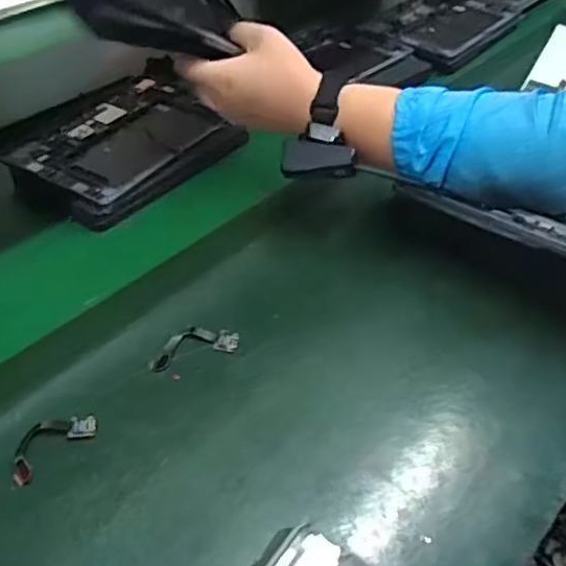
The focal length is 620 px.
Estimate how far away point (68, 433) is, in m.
0.458
